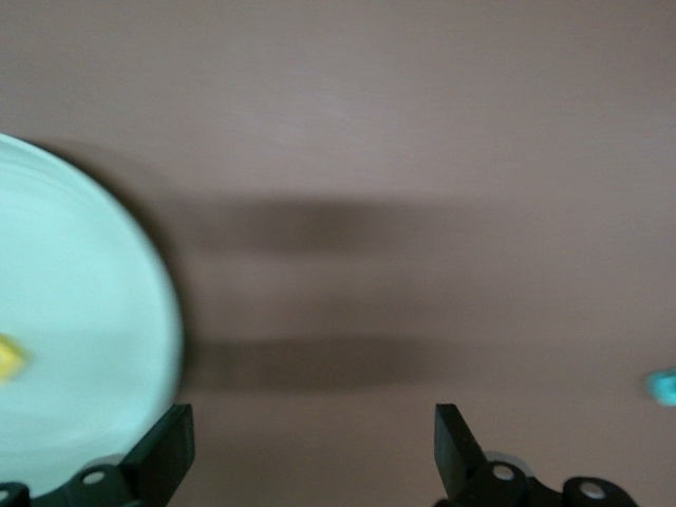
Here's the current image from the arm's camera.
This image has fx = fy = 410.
**Is the spot at (517, 79) less than 9cm away from where the picture was taken?**
no

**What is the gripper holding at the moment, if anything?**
Nothing

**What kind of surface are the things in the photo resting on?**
A plain brownish-grey surface

**How far is the spot at (536, 187) away from the green plate located at (74, 350)? A rough figure will do. Use a full sentence.**
The distance separating the spot at (536, 187) and the green plate located at (74, 350) is roughly 27cm.

**From where this photo was taken, how far away is the spot at (484, 447)? A rough figure will do. Use a full sentence.**
The z-distance from the camera to the spot at (484, 447) is 26cm.

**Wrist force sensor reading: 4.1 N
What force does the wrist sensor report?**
The wrist sensor reports a force of 4.1 N.

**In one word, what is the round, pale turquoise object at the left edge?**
Plate

**Distance of the green plate located at (74, 350) from the lens? A rough figure will do. Use a full sentence.**
The camera is separated from the green plate located at (74, 350) by 23cm.

